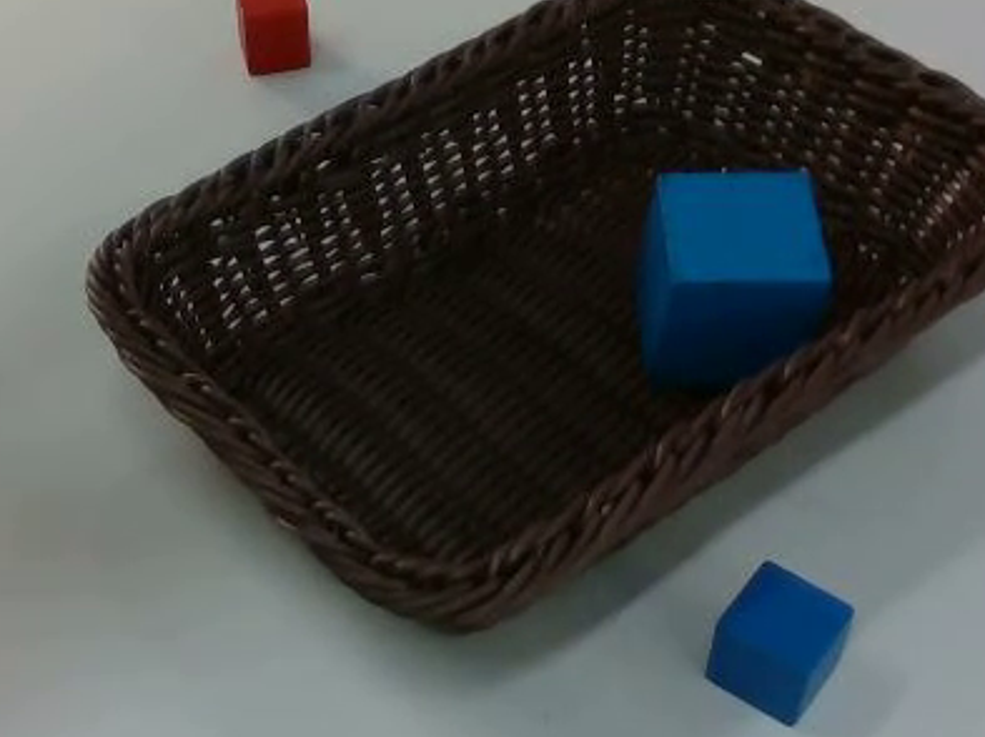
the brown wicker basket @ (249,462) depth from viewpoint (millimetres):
438
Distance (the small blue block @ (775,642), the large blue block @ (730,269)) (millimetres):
124
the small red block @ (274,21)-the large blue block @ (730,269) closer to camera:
large blue block
